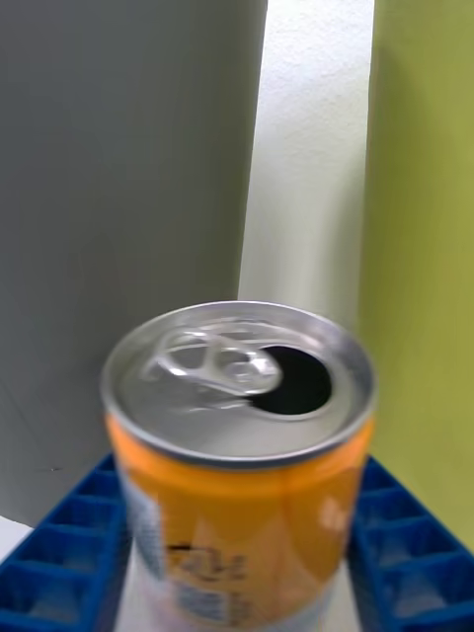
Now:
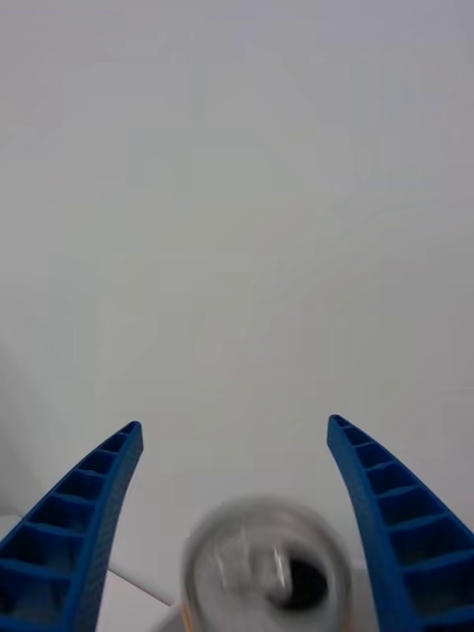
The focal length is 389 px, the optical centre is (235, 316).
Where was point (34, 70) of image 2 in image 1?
out of view
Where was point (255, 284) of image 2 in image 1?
out of view
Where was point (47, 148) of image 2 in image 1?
out of view
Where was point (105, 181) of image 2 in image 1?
out of view
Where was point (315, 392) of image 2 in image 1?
out of view
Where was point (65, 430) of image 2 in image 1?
out of view
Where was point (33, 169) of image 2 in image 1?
out of view
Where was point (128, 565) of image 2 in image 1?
out of view
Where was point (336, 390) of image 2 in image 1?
out of view
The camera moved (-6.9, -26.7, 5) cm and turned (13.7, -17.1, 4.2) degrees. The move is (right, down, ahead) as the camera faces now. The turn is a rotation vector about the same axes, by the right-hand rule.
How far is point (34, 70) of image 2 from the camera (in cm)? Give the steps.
Same point in image 1: out of view, so can't triangulate
Estimated depth ≈ 32.1 cm
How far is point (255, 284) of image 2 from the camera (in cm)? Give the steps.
Same point in image 1: out of view, so can't triangulate
Estimated depth ≈ 27.5 cm
